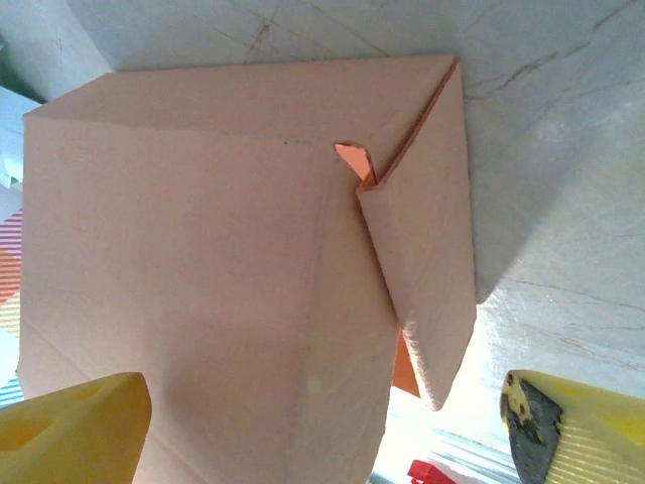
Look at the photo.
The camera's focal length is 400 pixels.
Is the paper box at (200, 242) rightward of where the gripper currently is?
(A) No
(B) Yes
(A) No
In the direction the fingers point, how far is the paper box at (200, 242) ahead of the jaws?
8 mm
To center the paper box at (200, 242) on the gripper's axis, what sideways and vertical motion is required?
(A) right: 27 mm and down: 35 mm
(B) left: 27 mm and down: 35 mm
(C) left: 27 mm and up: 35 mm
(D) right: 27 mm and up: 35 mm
(C) left: 27 mm and up: 35 mm
